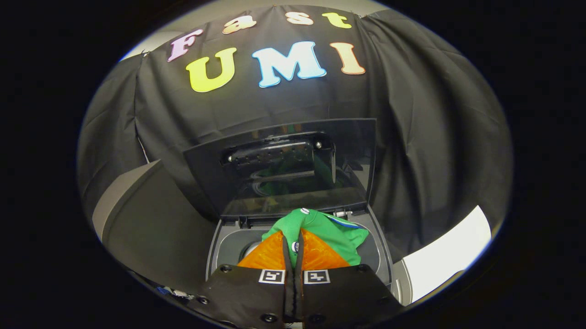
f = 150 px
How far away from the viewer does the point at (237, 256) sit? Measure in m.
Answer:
0.300 meters
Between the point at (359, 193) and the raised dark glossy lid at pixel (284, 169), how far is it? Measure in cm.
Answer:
17.4 centimeters
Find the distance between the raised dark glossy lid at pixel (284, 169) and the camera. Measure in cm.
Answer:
26.4 centimeters
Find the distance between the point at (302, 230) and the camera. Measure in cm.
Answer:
13.2 centimeters
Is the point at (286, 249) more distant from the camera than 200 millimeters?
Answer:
No
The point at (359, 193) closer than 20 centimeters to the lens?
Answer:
No
